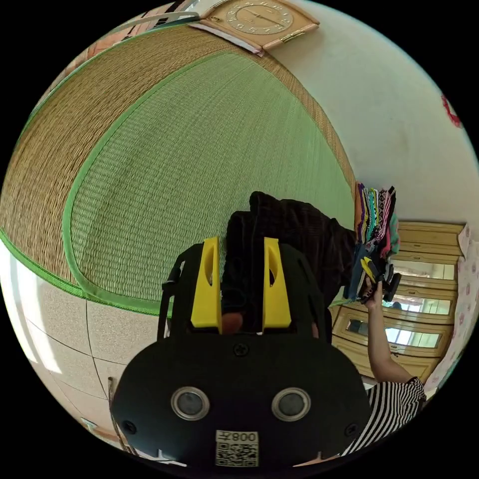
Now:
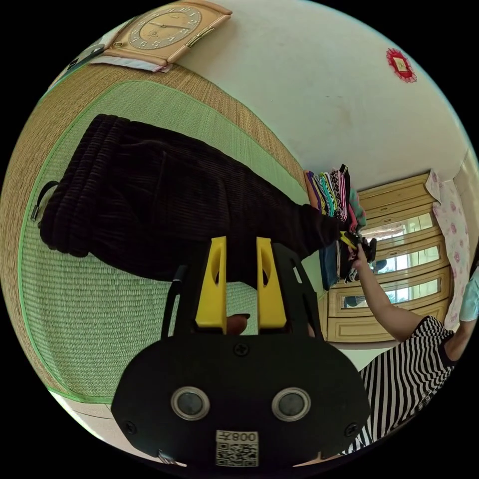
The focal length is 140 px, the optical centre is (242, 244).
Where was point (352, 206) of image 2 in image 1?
[390, 231]
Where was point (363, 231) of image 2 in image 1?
[393, 260]
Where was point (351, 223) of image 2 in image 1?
[384, 246]
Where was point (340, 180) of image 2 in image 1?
[386, 200]
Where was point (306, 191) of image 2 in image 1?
[354, 200]
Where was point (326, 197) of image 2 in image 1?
[370, 212]
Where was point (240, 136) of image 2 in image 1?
[314, 129]
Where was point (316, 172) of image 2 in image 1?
[366, 186]
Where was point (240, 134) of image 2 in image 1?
[314, 128]
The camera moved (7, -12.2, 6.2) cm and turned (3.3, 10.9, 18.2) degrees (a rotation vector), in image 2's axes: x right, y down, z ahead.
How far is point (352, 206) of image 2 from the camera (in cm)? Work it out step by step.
In image 1: (390, 231)
Lens distortion: too large to triangulate
Depth ≈ 115.8 cm
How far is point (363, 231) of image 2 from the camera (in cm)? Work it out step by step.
In image 1: (393, 260)
Lens distortion: too large to triangulate
Depth ≈ 137.7 cm
